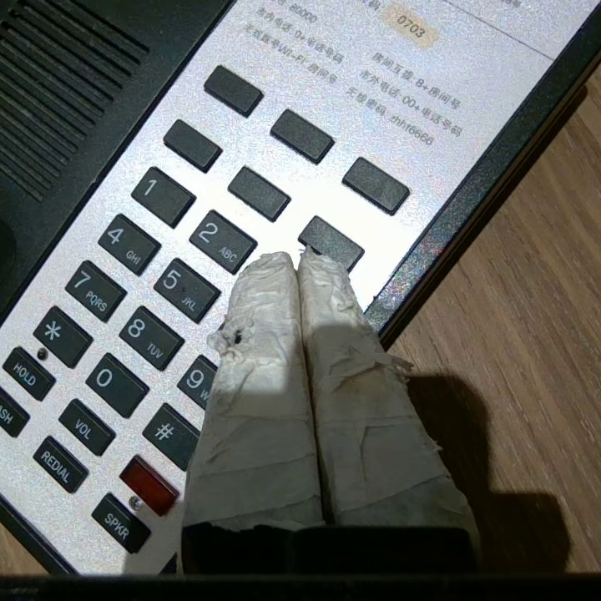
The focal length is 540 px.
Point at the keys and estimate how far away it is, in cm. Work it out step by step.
Position in the image: (179, 293)
Endpoints: (164, 272), (210, 308)
Size in the image = √((210 − 164)² + (308 − 272)²) = 58 px
Real size ≈ 1.5 cm
Depth = focal length × real size ÷ size in the image = 540 × 1.5 ÷ 58 = 14.0 cm
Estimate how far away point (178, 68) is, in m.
0.144
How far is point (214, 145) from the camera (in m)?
0.139
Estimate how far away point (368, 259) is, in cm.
12.8
